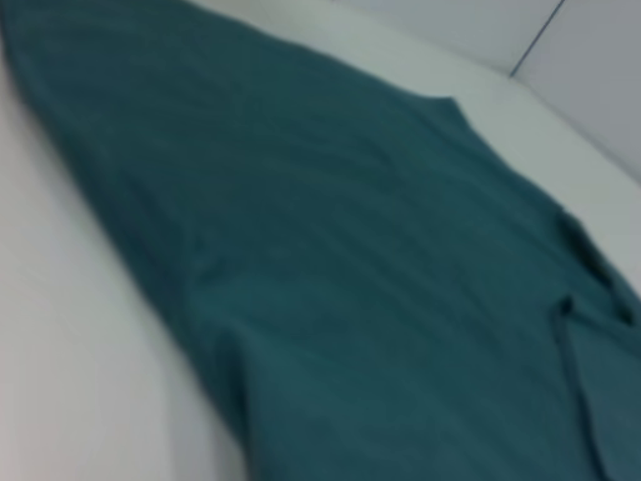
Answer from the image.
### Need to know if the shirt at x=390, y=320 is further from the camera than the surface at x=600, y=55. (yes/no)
no

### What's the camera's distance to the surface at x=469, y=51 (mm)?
1257 mm

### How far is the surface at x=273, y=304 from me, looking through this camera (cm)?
35.9 cm

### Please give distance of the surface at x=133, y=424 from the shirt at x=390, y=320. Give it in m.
0.176 m

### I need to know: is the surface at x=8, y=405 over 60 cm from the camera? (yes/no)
no

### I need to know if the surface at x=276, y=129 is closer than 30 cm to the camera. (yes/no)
no

